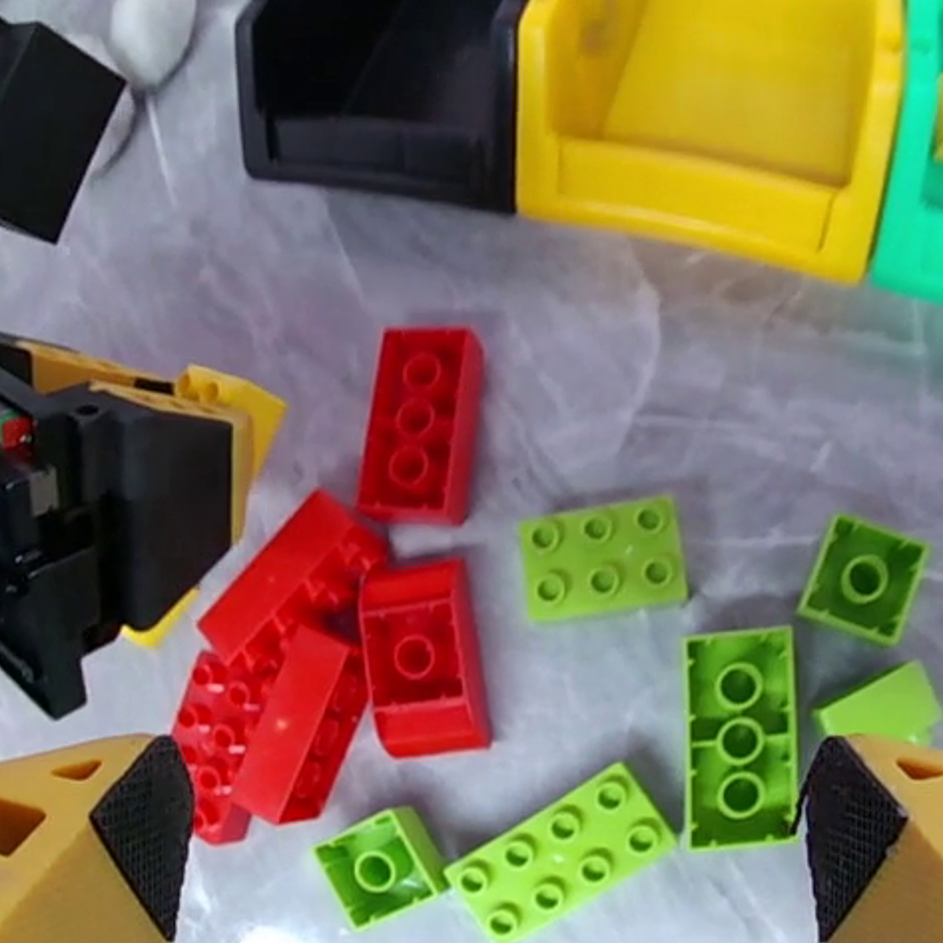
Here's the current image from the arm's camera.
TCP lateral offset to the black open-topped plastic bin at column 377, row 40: 56 mm to the left
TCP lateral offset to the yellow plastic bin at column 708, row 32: 91 mm to the right
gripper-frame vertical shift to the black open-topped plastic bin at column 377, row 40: 51 mm up
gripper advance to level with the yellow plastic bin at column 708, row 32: 305 mm
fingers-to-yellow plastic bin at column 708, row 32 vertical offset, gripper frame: 61 mm up
